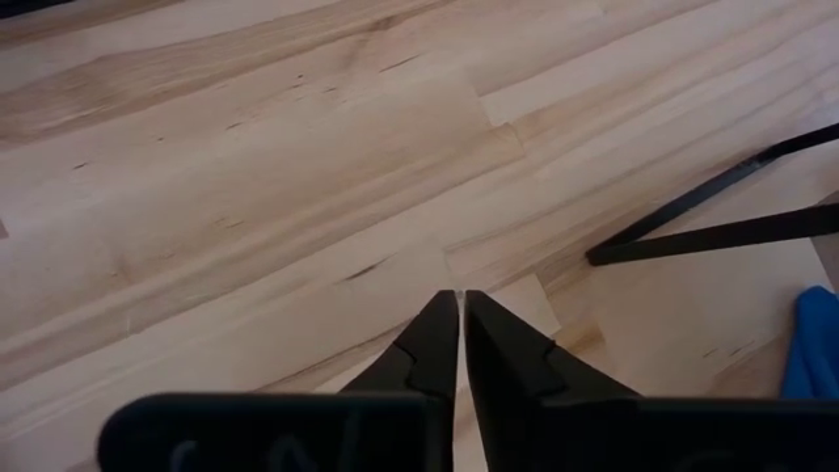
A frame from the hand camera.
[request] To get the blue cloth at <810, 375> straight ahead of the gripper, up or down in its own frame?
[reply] Move down.
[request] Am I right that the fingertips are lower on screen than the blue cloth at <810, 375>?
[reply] No.
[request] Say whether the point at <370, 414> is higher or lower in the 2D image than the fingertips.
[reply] The point at <370, 414> is lower in the 2D image.
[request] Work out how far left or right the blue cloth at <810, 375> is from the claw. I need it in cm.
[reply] Probably 27.5 centimeters to the right.
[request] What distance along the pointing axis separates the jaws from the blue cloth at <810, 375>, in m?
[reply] It's 0.161 meters.
